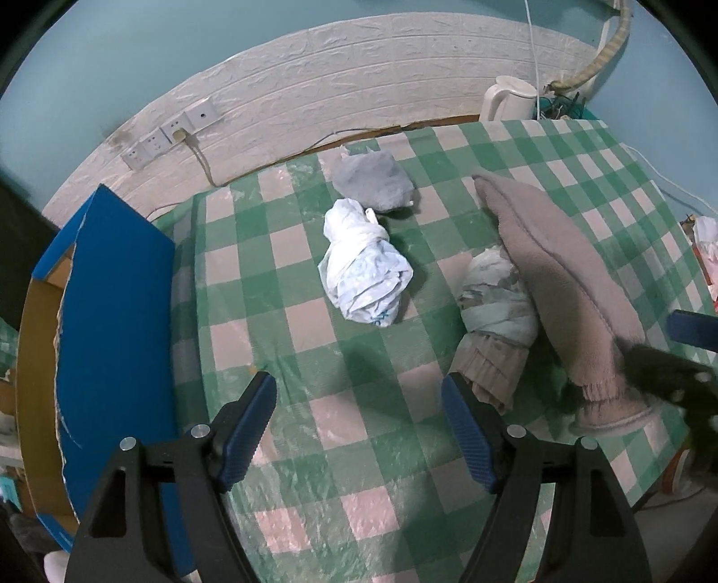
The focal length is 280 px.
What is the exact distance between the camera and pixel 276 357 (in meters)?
0.18

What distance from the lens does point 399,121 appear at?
0.72 meters

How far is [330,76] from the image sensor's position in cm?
53.7

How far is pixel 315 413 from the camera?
0.561ft

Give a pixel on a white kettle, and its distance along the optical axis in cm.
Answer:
(510, 100), 48.5 cm

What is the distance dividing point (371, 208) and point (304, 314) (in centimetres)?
9.4

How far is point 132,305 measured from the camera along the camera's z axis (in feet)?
0.54

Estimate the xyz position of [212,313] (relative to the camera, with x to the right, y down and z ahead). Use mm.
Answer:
(-113, 9, 194)

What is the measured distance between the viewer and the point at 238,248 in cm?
21.8

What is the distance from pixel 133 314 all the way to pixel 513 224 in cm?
28.7

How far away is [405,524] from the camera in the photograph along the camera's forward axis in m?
0.14

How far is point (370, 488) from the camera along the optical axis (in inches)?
5.90

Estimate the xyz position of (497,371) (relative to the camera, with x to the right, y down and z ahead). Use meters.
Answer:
(0.081, 0.040, 0.139)

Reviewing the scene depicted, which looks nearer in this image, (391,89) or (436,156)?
(436,156)

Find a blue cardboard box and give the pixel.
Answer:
(112, 323)

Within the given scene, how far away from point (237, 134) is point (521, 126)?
725 millimetres

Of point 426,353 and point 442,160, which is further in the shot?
point 442,160

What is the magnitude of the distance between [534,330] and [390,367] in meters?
0.10

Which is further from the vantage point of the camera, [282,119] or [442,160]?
[282,119]
